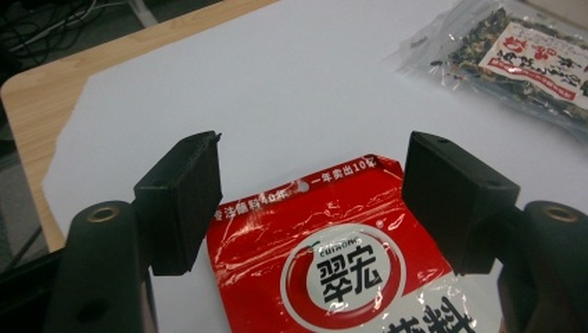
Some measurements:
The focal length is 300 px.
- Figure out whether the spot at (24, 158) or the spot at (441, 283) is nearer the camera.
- The spot at (441, 283) is closest.
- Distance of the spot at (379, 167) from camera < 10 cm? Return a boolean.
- false
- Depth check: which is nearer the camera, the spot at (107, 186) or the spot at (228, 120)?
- The spot at (107, 186) is nearer the lens.
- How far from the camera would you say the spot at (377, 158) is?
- Maybe 23.4 cm.
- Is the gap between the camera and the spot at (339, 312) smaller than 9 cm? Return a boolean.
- false
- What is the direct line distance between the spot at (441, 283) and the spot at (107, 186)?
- Around 25.4 cm, point to point.
